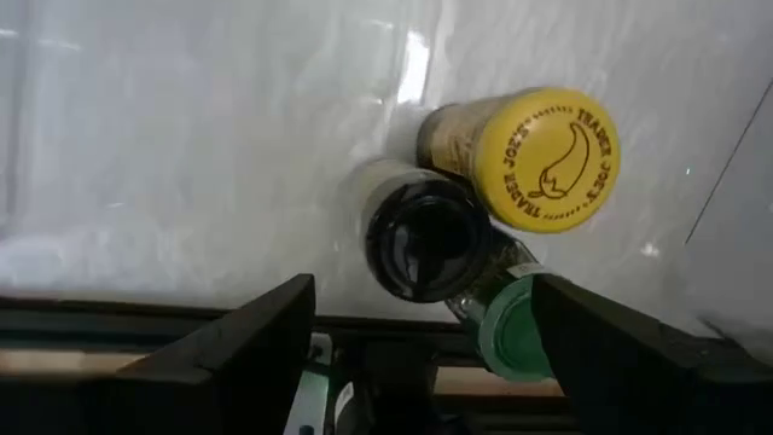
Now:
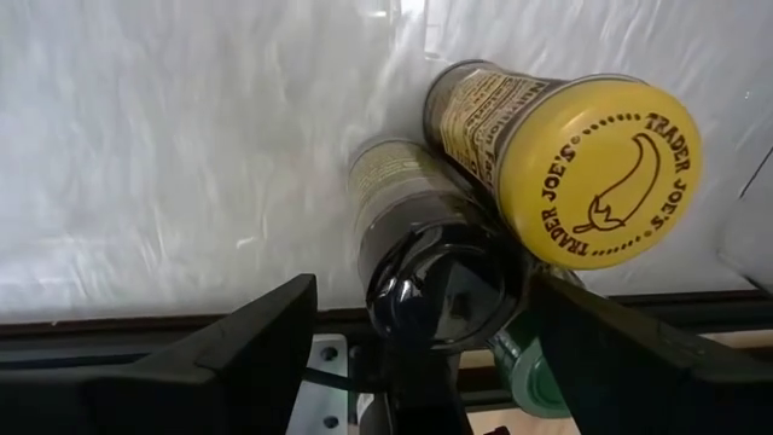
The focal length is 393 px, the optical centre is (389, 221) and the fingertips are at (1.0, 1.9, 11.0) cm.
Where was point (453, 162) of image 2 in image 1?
[440, 170]
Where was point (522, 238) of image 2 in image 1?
[491, 204]
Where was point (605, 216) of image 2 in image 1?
[552, 187]
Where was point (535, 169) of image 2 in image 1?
[499, 142]
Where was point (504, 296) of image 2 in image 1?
[477, 244]
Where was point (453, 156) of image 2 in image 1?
[440, 166]
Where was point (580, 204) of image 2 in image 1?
[532, 174]
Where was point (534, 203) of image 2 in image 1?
[498, 170]
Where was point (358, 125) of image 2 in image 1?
[361, 147]
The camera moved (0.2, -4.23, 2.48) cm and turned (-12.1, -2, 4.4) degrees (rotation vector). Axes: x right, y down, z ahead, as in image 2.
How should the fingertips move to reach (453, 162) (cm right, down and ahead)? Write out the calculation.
Match in image 1: (440, 170)
Lens distortion: small
With the camera's turn undone = (440, 170) rotated by (12.1, 2, -4.4) degrees = (450, 77)
Disparity in y = 77 - 162 = -85 px
Pixels from centre = 77 - 221 = -144 px
Depth = (focal length * move down - pixels from centre * move ahead) / disparity = (393 * (-4.23) - (-144) * 2.48) / (-85) = (-1662.39 - (-357.12)) / (-85) = -1305.27 / (-85) = 15.4 cm
Right of the camera = (x - centre x) * depth / focal length = (453 - 389) * 15.4 / 393 = 2.5 cm
Down from the camera = (y - centre y) * depth / focal length = (162 - 221) * 15.4 / 393 = -2.3 cm
From the fingertips = (right, down, depth) - fingertips = (2.5, -2.3, 15.4) - (1.0, 1.9, 11.0) = (1.5, -4.2, 4.4) cm
If I closed now, would that point be between the fingertips? no
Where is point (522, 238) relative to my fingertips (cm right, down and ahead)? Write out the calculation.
Match in image 1: (491, 204)
Lens distortion: small
With the camera's turn undone = (491, 204) rotated by (12.1, 2, -4.4) degrees = (505, 109)
Disparity in y = 109 - 238 = -129 px
Pixels from centre = 109 - 221 = -112 px
Depth = (focal length * move down - pixels from centre * move ahead) / disparity = (393 * (-4.23) - (-112) * 2.48) / (-129) = (-1662.39 - (-277.76)) / (-129) = -1384.63 / (-129) = 10.7 cm
Right of the camera = (x - centre x) * depth / focal length = (522 - 389) * 10.7 / 393 = 3.6 cm
Down from the camera = (y - centre y) * depth / focal length = (238 - 221) * 10.7 / 393 = 0.5 cm
From the fingertips = (right, down, depth) - fingertips = (3.6, 0.5, 10.7) - (1.0, 1.9, 11.0) = (2.6, -1.4, -0.3) cm
If I closed now, would that point be between the fingertips? maybe
